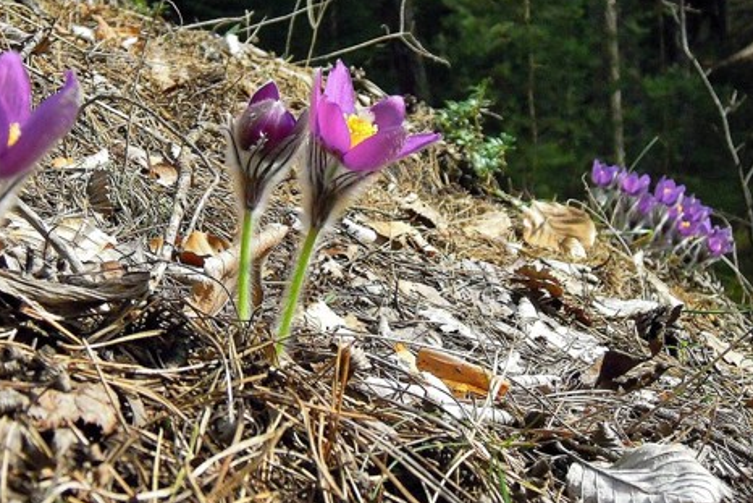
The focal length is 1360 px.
Tell me how wide the dry stick near 175,217 is. Answer in cm.
Answer: Approximately 0.5 centimetres.
camera to the curled dry leaf near 647,487 distance pls
Answer in cm.
Answer: I'd say 49.7 centimetres.
What length does the dry stick near 175,217 have in cm?
Answer: around 7.1 centimetres
Please tell me the depth of the cluster of purple flowers near 660,214 as seen from the camera. Answer in cm.
Answer: I'd say 113.8 centimetres.
